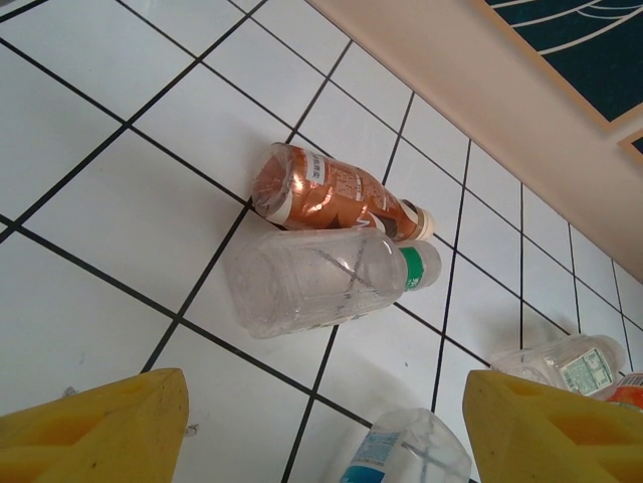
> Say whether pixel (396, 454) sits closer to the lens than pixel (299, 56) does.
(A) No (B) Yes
(B)
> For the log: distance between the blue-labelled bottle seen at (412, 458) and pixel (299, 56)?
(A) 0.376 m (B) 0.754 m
(A)
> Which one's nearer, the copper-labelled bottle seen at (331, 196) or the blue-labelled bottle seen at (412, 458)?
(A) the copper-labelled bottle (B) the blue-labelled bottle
(B)
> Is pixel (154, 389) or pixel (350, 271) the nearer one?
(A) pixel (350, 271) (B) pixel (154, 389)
(B)
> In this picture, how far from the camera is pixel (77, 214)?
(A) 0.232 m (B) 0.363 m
(A)
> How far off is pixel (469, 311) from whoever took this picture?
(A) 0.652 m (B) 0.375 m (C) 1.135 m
(B)
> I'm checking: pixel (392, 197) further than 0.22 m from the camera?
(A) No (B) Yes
(B)
